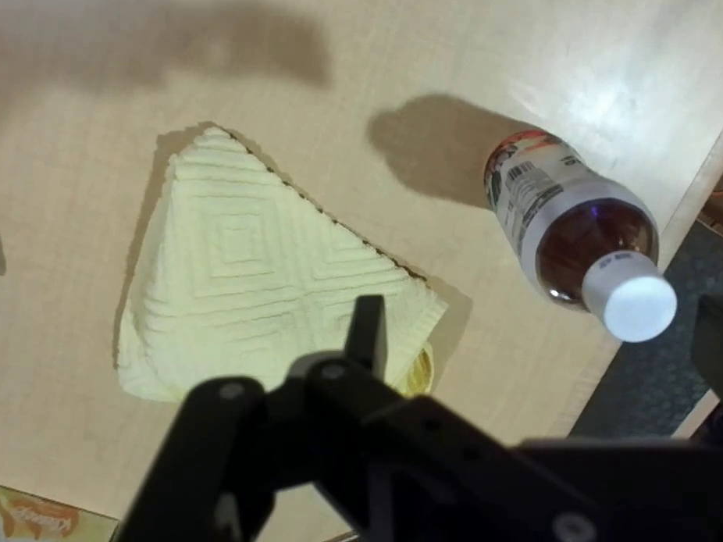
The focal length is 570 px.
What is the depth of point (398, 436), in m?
0.09
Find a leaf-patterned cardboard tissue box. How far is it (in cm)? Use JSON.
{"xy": [26, 518], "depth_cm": 47.9}
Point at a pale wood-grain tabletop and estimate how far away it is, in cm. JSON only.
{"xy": [35, 401], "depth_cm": 46.4}
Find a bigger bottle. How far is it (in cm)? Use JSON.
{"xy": [580, 233], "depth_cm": 25.9}
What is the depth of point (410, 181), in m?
0.41
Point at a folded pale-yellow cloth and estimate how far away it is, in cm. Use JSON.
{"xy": [244, 284], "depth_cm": 37.4}
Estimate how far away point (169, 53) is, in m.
0.37
